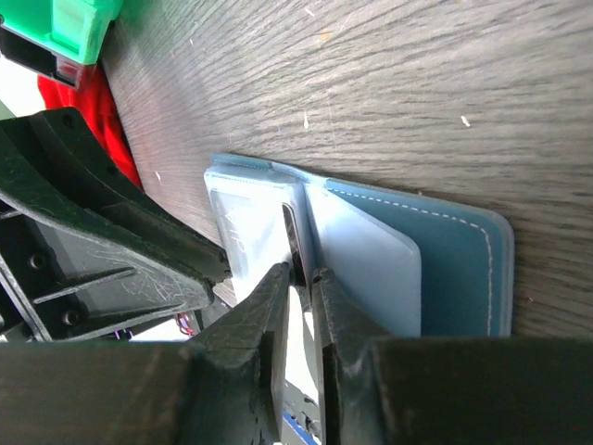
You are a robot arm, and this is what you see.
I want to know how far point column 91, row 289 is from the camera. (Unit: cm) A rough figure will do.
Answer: 18
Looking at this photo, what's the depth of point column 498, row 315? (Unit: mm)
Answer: 84
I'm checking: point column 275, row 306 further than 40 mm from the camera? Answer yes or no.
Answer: Yes.
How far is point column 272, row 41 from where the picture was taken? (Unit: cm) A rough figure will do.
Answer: 13
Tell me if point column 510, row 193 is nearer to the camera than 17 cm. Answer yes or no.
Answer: Yes.
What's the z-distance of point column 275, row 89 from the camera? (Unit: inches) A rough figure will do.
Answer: 5
